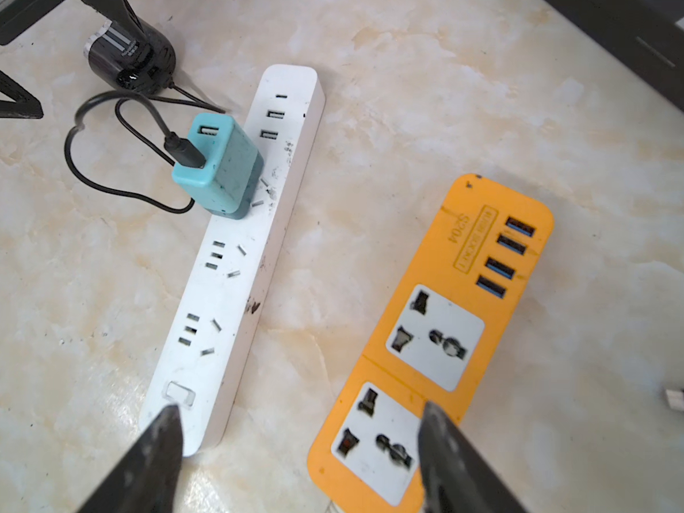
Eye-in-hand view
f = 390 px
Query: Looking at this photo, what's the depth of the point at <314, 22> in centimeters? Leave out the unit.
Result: 28.5
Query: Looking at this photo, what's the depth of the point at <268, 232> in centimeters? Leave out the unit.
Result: 22.1
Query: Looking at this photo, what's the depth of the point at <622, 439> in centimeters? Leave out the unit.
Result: 19.9
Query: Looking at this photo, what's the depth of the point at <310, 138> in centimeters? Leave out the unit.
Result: 25.2
